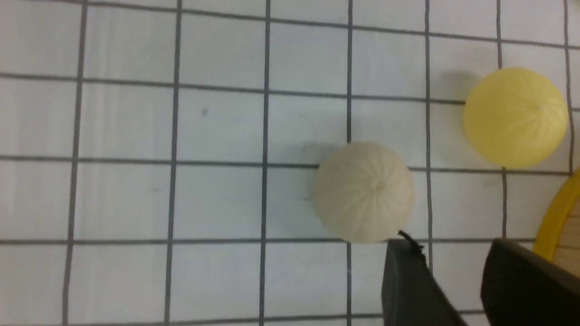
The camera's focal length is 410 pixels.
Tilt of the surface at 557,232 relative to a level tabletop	86°
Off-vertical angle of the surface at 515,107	63°
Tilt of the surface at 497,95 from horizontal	47°
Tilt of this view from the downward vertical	11°
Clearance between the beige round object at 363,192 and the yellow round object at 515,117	1.8 inches
